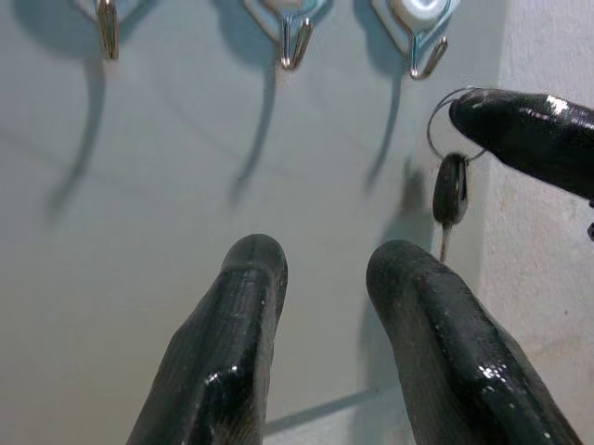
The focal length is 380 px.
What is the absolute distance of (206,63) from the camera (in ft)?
0.47

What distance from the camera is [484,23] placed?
0.636ft

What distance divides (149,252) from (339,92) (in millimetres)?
104

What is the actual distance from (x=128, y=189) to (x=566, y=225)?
0.28m

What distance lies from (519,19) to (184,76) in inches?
7.48

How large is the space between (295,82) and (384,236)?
0.09 metres

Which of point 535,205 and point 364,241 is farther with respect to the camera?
point 535,205

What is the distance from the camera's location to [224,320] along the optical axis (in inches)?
2.48

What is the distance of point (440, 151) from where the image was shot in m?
0.20

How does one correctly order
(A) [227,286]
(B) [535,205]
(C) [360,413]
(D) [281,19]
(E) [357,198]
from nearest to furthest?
(A) [227,286]
(D) [281,19]
(E) [357,198]
(C) [360,413]
(B) [535,205]

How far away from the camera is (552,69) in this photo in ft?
0.76

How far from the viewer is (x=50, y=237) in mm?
131

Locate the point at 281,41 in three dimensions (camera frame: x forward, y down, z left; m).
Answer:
(0.151, -0.072, 0.007)

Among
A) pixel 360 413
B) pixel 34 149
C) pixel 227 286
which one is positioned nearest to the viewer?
pixel 227 286

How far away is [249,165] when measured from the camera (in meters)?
0.16

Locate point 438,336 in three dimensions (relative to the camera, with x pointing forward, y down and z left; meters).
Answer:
(0.063, 0.020, -0.023)

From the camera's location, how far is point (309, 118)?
0.16 m

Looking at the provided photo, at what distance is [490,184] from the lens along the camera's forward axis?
223 millimetres

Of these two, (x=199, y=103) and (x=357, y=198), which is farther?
(x=357, y=198)

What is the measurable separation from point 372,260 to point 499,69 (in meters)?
0.17

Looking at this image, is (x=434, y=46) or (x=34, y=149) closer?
(x=34, y=149)

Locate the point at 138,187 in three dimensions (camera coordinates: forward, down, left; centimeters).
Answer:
(14.0, -1.2, 5.9)

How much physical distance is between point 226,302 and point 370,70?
140 millimetres
